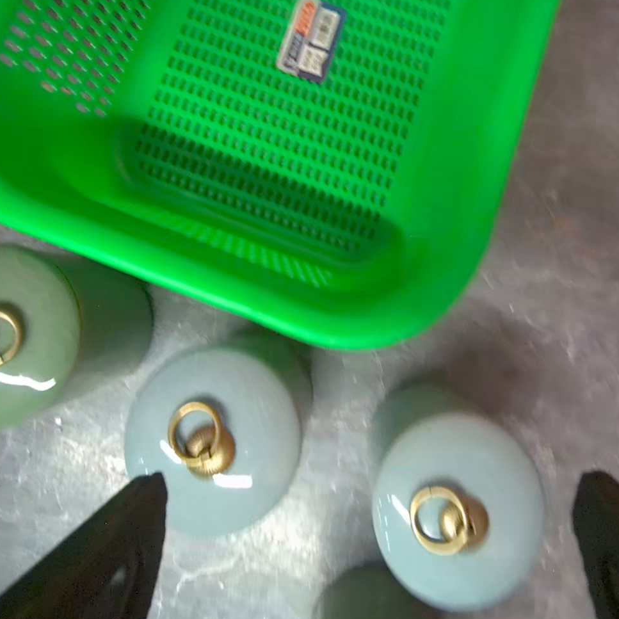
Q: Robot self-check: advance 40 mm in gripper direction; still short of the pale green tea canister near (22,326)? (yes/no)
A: yes
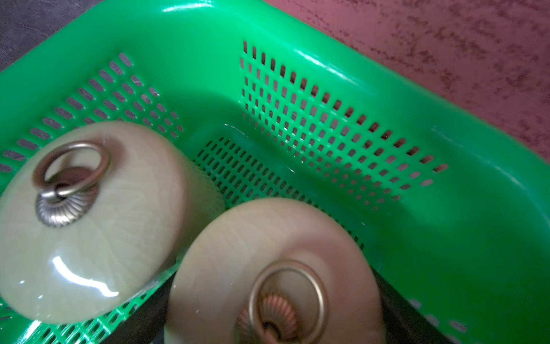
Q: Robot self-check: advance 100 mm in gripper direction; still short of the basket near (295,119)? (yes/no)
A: no
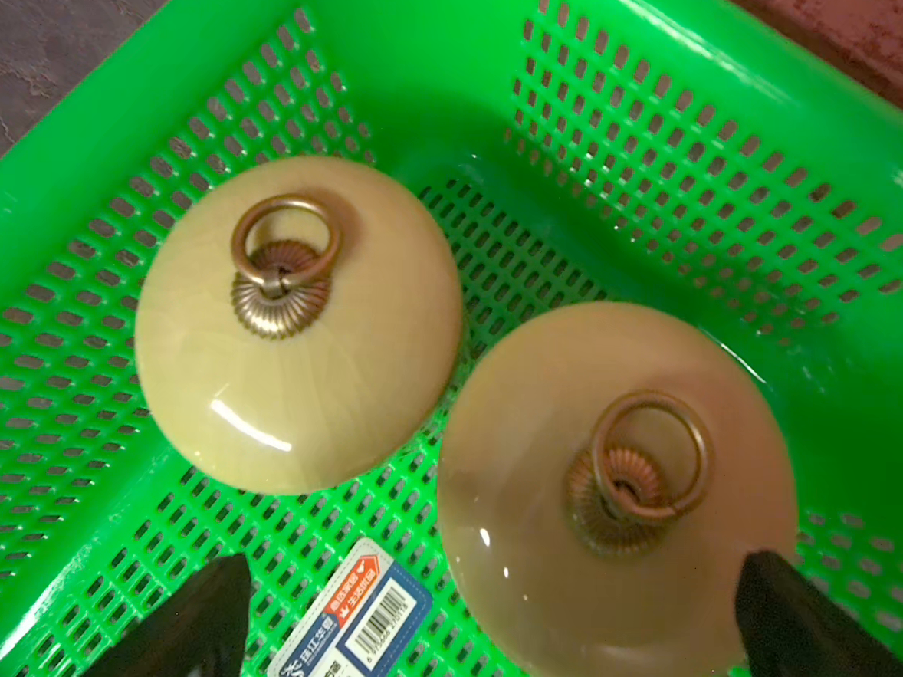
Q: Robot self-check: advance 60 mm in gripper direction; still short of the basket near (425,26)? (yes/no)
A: yes
